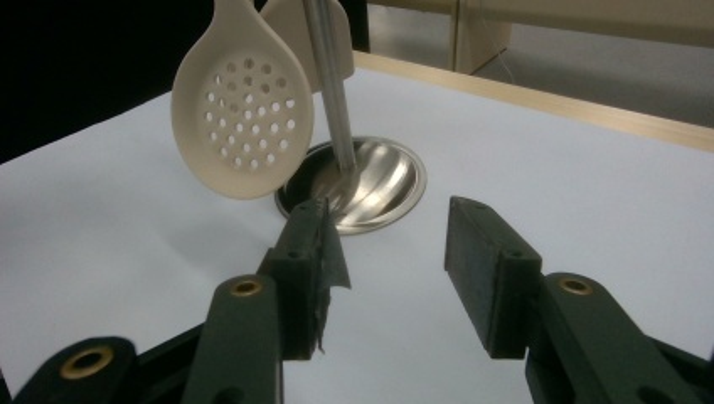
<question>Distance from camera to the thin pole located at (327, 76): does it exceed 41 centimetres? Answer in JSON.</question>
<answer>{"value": false}</answer>
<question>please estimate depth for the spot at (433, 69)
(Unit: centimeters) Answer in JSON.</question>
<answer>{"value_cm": 55.3}</answer>
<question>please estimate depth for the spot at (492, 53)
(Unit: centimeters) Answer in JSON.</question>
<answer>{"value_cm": 185.3}</answer>
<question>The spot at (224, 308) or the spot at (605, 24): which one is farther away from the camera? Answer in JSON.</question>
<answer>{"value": "spot at (605, 24)"}</answer>
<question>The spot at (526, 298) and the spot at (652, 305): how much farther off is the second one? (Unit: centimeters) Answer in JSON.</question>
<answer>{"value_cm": 16.0}</answer>
